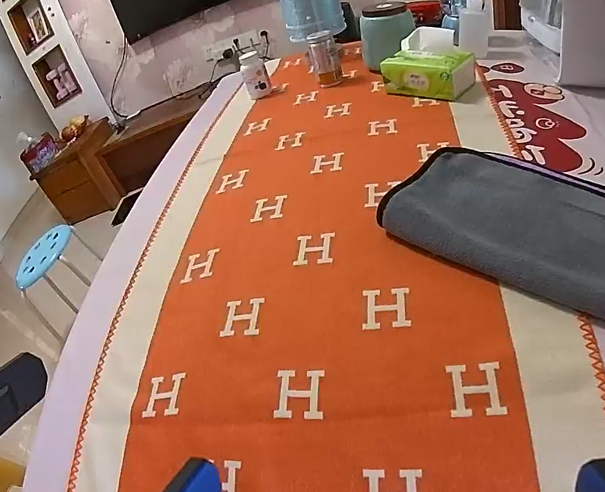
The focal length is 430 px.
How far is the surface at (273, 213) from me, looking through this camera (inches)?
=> 21.3 in
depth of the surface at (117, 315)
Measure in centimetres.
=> 50.7 cm
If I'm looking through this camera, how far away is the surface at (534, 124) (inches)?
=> 21.2 in
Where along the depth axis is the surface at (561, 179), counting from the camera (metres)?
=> 0.420 m
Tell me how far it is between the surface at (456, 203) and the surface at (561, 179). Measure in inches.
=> 5.3 in
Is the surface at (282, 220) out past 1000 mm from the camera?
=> no
